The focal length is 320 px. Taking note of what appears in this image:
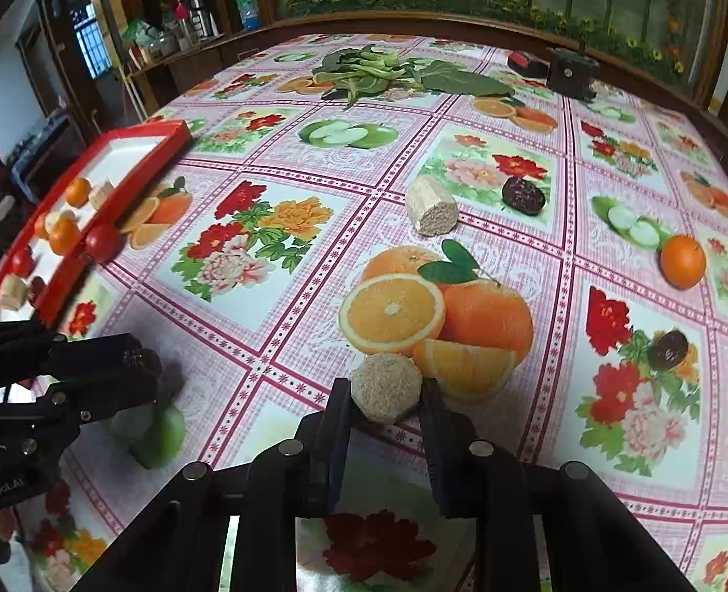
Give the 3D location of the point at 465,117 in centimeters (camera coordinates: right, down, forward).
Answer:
(8.8, -16.1, 24.3)

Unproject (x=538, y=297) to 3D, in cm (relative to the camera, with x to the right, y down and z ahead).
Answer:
(8.8, 0.0, 14.4)

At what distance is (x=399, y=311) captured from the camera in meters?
0.148

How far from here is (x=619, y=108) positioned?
0.271 m

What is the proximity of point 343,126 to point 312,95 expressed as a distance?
10.8cm

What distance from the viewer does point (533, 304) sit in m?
0.142

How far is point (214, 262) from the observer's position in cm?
17.7

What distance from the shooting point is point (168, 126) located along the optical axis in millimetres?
266

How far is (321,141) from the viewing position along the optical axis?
23.6 centimetres

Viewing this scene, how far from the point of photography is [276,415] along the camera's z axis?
127mm

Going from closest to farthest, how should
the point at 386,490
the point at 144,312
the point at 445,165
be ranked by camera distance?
1. the point at 386,490
2. the point at 144,312
3. the point at 445,165

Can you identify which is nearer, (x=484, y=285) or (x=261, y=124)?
(x=484, y=285)

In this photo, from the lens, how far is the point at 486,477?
2.51 inches

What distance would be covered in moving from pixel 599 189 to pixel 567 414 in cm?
18.0

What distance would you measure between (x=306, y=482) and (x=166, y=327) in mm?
134

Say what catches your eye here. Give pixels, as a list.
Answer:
- orange (683,261)

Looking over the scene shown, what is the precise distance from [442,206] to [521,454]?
121 mm

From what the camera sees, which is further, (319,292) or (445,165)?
(445,165)
